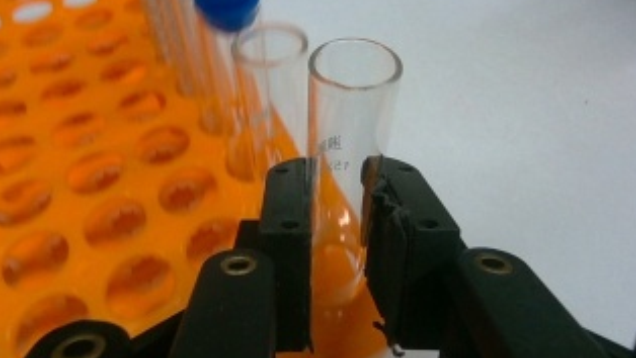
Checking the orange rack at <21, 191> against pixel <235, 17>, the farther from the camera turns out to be the orange rack at <21, 191>.
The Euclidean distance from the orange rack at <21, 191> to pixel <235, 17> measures 9.3 centimeters.
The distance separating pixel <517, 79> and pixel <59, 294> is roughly 23.3 centimeters.
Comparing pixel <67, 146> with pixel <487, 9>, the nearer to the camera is pixel <67, 146>.
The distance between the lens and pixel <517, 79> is 24.1 centimeters.
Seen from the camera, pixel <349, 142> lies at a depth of 8.1 centimeters.
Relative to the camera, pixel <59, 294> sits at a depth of 10.9 centimeters.
